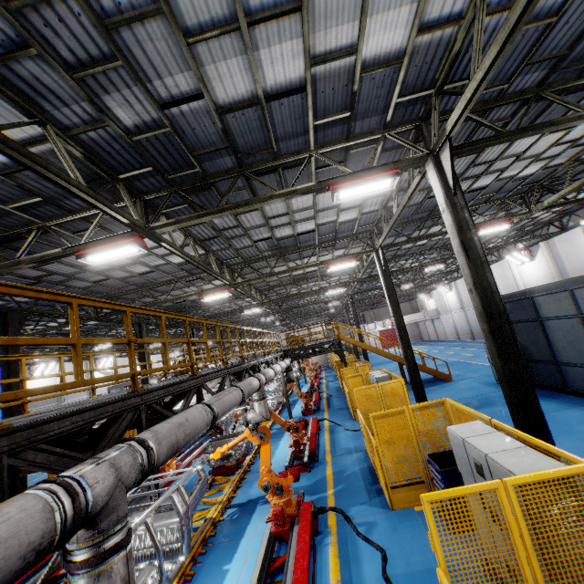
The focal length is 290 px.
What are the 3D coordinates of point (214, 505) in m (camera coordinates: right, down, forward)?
(-2.36, 6.52, 8.93)

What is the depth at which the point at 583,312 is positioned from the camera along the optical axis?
10.4m

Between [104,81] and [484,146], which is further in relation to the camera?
[484,146]

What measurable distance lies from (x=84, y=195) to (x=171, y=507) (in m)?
7.77

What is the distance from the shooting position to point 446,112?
7.33m

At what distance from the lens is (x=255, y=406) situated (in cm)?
934

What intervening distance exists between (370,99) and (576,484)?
7.34m

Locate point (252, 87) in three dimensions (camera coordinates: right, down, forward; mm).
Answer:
(-746, -3850, 5488)

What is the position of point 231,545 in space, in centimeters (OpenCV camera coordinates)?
(-149, 622, 717)

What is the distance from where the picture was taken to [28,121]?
15.6 feet

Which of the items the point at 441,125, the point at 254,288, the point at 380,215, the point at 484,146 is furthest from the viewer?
the point at 254,288

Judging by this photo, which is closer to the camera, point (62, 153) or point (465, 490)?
point (465, 490)

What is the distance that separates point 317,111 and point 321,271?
15.3m

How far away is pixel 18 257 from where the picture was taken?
7.93m

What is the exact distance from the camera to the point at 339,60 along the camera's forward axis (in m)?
5.36

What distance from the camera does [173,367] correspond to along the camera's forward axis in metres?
5.49

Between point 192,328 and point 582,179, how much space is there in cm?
2678

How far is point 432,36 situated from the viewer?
529cm

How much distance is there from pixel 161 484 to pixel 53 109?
12257 mm

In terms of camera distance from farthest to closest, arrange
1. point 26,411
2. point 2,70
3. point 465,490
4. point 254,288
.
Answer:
point 254,288 > point 26,411 > point 2,70 > point 465,490

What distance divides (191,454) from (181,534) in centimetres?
974

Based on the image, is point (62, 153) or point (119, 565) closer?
point (119, 565)

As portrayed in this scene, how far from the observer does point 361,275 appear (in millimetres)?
19953
